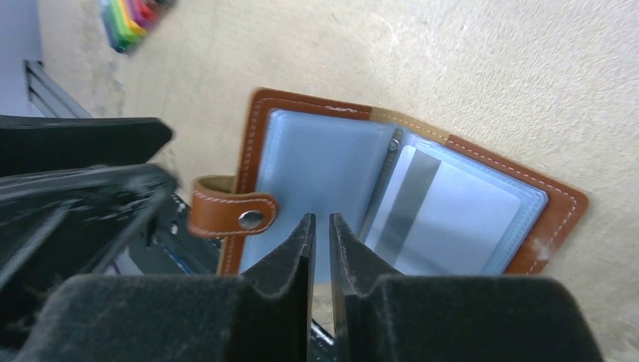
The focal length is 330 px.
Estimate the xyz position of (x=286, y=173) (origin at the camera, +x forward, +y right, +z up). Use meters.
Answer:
(0.145, -0.017, 0.006)

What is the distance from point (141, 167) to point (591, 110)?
0.165m

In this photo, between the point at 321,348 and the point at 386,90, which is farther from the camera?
the point at 321,348

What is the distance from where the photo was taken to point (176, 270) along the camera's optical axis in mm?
325

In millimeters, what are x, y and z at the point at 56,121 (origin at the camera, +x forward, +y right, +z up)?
(150, -125, 30)

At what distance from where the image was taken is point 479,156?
140mm

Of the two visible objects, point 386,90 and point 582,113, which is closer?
point 582,113

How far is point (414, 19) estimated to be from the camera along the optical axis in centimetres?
14.7

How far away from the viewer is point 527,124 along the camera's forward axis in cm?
12.9

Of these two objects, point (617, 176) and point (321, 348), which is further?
point (321, 348)

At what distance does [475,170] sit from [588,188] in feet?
0.130

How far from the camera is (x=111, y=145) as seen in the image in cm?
16.1

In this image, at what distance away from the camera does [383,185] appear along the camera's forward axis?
166mm

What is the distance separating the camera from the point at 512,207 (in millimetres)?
128

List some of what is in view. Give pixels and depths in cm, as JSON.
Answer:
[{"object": "card holder", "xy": [316, 151], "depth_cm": 14.7}, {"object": "pale credit card", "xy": [463, 222], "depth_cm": 14.1}]

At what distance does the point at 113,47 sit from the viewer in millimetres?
294

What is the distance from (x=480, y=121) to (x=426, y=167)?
0.096ft

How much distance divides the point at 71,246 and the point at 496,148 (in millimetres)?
170
